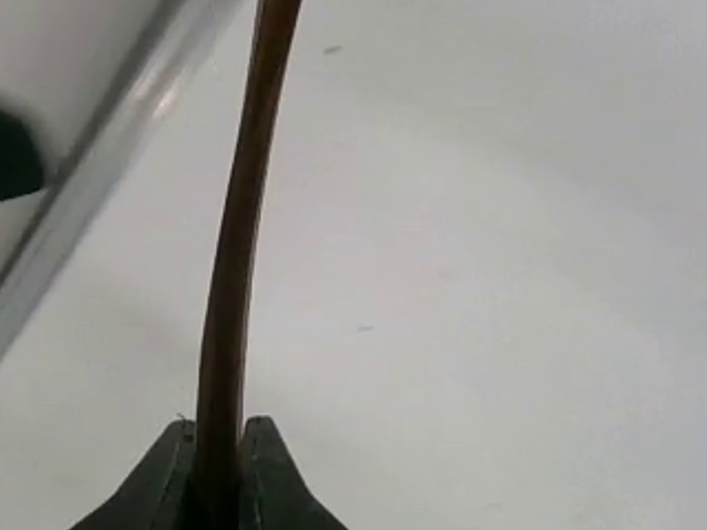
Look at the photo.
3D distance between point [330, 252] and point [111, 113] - 10 inches
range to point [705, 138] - 16 inches
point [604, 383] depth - 15 inches
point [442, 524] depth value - 15 inches
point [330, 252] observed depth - 18 inches
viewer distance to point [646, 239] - 15 inches
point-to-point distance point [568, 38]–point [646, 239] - 5 inches
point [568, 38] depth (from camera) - 18 inches
